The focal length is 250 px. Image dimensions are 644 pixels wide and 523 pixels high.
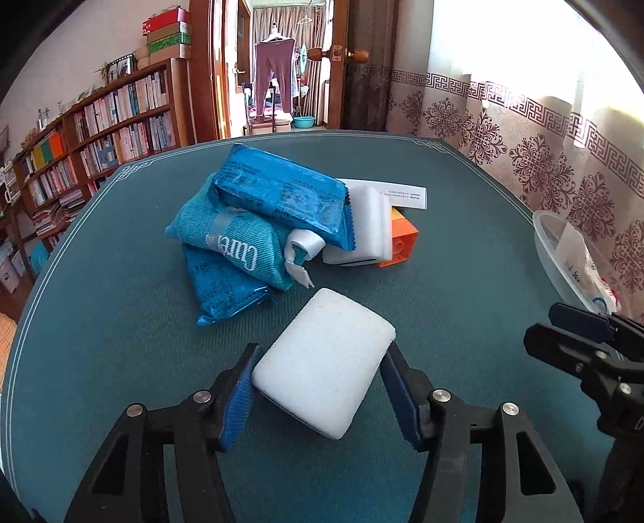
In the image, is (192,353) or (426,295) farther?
(426,295)

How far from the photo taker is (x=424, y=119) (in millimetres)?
592

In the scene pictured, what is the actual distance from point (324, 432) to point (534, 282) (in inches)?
10.23

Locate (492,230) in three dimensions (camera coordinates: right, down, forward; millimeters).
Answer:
(208, -64, 250)

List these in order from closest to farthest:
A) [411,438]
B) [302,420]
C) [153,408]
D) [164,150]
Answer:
1. [411,438]
2. [302,420]
3. [153,408]
4. [164,150]

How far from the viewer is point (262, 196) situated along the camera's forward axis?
5.46 inches

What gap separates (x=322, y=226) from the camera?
5.89 inches

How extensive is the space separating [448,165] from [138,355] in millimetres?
513

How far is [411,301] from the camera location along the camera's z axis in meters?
0.175

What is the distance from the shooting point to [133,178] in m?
0.321

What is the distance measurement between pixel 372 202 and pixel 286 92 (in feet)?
8.853

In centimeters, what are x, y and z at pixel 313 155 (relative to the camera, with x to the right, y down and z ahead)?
(-1.6, -20.0, 35.1)

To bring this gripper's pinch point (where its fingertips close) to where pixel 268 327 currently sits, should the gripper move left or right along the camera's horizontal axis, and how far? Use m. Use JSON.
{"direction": "left", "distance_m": 0.036}

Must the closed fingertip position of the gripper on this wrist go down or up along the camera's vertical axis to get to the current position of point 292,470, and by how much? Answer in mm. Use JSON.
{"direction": "down", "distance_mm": 61}

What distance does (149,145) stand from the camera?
0.959m

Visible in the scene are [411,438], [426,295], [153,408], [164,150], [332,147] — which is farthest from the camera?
[164,150]

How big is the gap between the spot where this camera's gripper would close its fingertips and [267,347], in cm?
3.8

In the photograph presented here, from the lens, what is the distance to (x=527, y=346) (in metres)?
0.098

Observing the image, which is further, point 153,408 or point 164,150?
point 164,150

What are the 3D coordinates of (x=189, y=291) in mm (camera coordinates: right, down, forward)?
(-104, 7, 171)

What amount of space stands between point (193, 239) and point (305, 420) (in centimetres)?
13.3

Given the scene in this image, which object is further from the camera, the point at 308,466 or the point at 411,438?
the point at 308,466

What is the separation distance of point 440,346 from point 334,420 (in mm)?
101

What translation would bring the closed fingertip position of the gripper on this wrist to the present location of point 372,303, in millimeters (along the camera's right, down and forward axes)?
(35, -20, 42)

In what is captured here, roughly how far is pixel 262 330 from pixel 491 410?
0.442 feet

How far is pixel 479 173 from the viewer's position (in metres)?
0.379

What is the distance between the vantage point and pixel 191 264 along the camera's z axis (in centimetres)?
16.0
